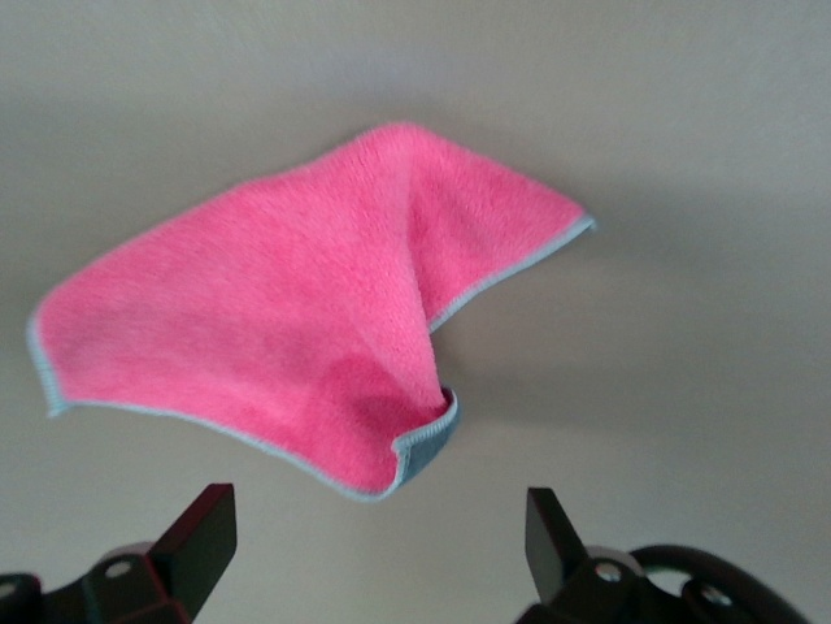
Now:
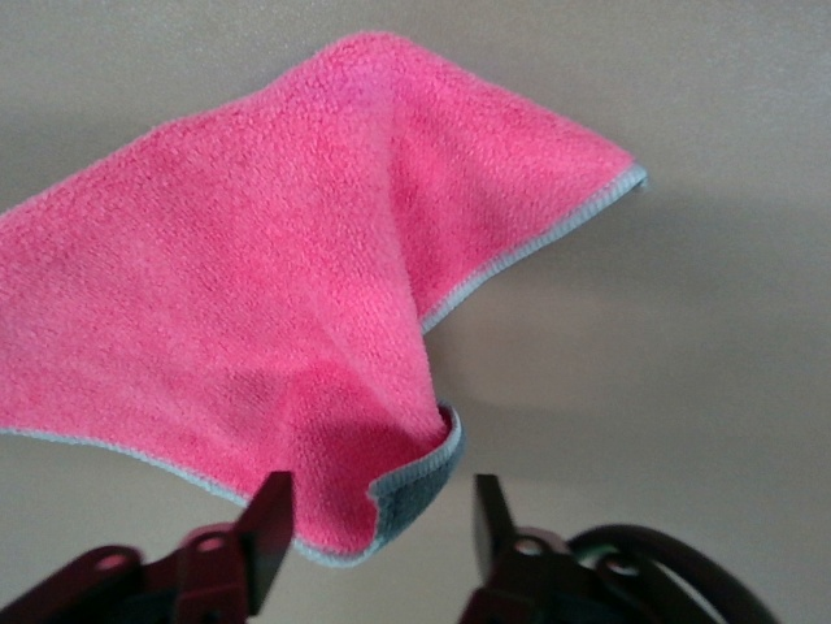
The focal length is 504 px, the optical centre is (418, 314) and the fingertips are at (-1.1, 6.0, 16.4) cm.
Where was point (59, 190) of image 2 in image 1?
[166, 229]
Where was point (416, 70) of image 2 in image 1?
[427, 150]
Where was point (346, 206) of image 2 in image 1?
[377, 246]
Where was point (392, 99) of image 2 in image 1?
[410, 169]
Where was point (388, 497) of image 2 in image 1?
[405, 450]
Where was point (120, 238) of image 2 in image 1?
[208, 263]
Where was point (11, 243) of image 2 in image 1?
[130, 267]
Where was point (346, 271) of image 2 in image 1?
[376, 290]
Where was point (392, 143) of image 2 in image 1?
[410, 198]
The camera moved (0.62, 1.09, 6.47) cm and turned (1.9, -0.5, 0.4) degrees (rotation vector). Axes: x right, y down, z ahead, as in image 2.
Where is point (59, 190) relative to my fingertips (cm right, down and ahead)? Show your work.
Same point in image 1: (166, 229)
Lens distortion: small
With the camera's turn undone = (166, 229) rotated by (-1.9, 0.5, -0.4) degrees = (172, 248)
Shift in x = 172 − 59 = 113 px
Pixels from centre = 172 − 418 = -246 px
Depth = (focal length × move right − pixels from centre × move ahead) ÷ shift = (504 × 0.62 − (-246) × 6.47) ÷ 113 = (312.48 − (-1591.62)) ÷ 113 = 1904.1 ÷ 113 = 16.9 cm
Right of the camera = (x − centre x) × depth ÷ focal length = (59 − 418) × 16.9 ÷ 504 = -12.0 cm
Down from the camera = (y − centre y) × depth ÷ focal length = (190 − 314) × 16.9 ÷ 504 = -4.2 cm
Offset = (right, down, depth) − fingertips = (-12.0, -4.2, 16.9) − (-1.1, 6.0, 16.4) = (-10.9, -10.2, 0.5) cm
Between the fingers? no
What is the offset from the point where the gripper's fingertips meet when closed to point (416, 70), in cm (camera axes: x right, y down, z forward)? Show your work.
Same point in image 1: (427, 150)
Lens distortion: small
With the camera's turn undone = (427, 150) rotated by (-1.9, 0.5, -0.4) degrees = (430, 168)
Shift in y = 168 − 70 = 98 px
Pixels from centre = 168 − 314 = -146 px
Depth = (focal length × move down − pixels from centre × move ahead) ÷ shift = (504 × 1.09 − (-146) × 6.47) ÷ 98 = (549.36 − (-944.62)) ÷ 98 = 1493.98 ÷ 98 = 15.2 cm
Right of the camera = (x − centre x) × depth ÷ focal length = (416 − 418) × 15.2 ÷ 504 = -0.1 cm
Down from the camera = (y − centre y) × depth ÷ focal length = (70 − 314) × 15.2 ÷ 504 = -7.4 cm
Offset = (right, down, depth) − fingertips = (-0.1, -7.4, 15.2) − (-1.1, 6.0, 16.4) = (1.0, -13.4, -1.2) cm
Between the fingers? no
